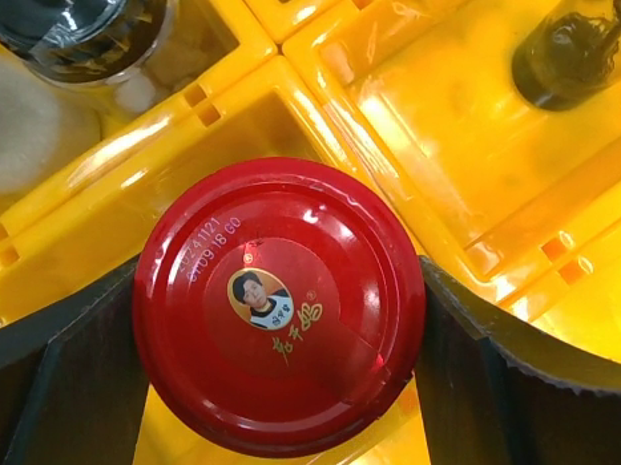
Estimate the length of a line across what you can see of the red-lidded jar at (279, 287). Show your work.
Real size: about 6.5 cm
Edges: (279, 158), (279, 456)
Size in pixels = 456 - 158 = 298 px
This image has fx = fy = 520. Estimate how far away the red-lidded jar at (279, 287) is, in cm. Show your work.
Distance from the camera = focal length * real size / size in pixels = 520 * 6.5 / 298 = 11.3 cm
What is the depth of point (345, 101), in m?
0.186
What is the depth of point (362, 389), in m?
0.111
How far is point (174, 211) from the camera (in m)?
0.117
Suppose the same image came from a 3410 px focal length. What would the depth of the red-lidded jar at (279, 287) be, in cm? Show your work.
Distance from the camera = focal length * real size / size in pixels = 3410 * 6.5 / 298 = 74.4 cm
